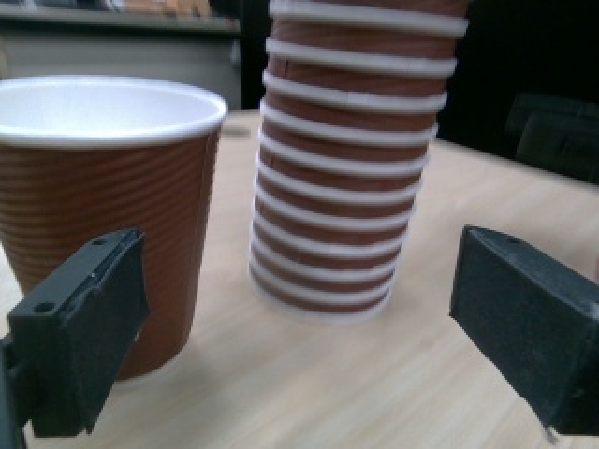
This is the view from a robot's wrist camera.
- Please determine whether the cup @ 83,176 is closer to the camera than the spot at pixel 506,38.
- Yes
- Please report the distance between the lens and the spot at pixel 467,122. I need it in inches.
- Looks like 38 in.
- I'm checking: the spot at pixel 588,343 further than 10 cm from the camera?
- No
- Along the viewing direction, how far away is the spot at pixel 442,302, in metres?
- The depth is 0.25 m.
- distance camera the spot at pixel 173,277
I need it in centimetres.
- Somewhere near 15 cm.
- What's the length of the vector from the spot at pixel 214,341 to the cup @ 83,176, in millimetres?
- Close to 111 mm.
